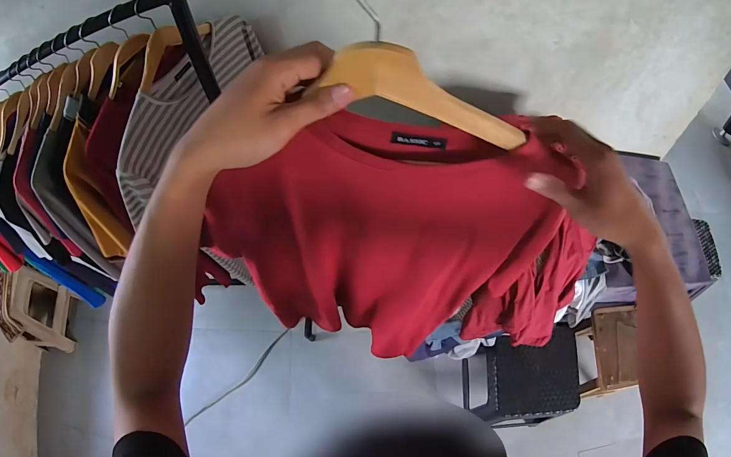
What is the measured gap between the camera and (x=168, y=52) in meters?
0.603

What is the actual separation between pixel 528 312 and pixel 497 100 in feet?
2.022

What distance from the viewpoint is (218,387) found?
1378 mm

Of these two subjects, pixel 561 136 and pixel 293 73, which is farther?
pixel 561 136

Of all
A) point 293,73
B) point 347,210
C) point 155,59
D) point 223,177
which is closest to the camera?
point 293,73

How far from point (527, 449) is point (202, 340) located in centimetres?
141.6

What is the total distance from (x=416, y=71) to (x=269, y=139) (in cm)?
11.3

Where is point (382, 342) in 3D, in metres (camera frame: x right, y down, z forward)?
(0.032, 0.236, 0.770)

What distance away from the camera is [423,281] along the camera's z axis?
1.900ft

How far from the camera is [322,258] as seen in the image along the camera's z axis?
0.546 m

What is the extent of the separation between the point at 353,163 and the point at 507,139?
0.144m

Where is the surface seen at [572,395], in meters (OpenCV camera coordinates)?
(0.595, 0.492, 0.924)

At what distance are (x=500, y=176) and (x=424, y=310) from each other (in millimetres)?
370

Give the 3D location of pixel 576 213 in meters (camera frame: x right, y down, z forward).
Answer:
(0.182, -0.015, 0.297)

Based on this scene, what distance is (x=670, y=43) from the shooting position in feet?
2.309

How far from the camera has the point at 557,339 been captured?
0.986 metres

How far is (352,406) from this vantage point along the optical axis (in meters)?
1.320

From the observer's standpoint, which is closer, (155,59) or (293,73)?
(293,73)

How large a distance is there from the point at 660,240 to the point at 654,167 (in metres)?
1.114

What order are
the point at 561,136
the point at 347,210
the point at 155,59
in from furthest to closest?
the point at 155,59
the point at 347,210
the point at 561,136

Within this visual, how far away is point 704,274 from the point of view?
85.6 centimetres

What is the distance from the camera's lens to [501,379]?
0.977 meters
